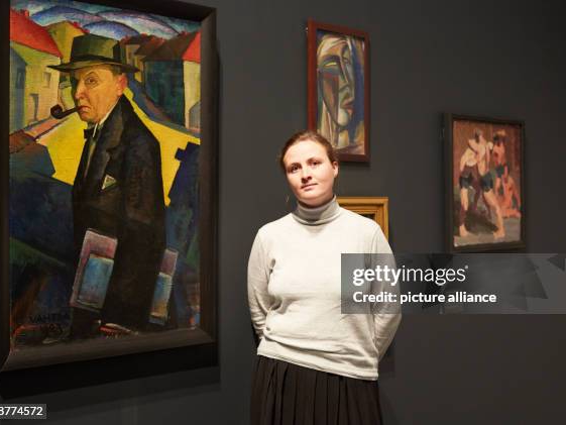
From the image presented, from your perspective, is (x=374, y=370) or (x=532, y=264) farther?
(x=532, y=264)

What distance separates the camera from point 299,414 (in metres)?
1.75

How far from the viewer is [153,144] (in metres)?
1.78

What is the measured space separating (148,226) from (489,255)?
1636 mm

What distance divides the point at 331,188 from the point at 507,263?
1.31 metres

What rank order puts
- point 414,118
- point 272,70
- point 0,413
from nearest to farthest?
point 0,413 < point 272,70 < point 414,118

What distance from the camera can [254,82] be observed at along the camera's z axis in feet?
6.55

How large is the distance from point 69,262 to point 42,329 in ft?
0.64

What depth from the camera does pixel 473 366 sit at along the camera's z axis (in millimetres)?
2619

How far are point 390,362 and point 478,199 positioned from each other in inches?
32.8

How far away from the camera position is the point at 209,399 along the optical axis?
6.26 feet

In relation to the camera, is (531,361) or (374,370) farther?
(531,361)

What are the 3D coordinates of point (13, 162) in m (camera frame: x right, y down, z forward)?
(-0.73, -0.14, 1.56)

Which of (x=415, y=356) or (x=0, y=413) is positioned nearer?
(x=0, y=413)

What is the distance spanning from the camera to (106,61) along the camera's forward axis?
170 cm

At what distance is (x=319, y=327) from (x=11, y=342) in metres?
0.86

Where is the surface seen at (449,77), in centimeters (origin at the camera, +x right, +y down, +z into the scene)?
(73, -59, 252)

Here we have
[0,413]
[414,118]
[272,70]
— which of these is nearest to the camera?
[0,413]

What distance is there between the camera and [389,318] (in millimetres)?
1903

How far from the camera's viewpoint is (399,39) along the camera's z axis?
2.37m

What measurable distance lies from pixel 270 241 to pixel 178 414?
63 centimetres

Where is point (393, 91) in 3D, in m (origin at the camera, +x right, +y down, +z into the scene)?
(0.45, -0.49, 2.35)

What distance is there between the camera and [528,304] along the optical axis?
2.79 m
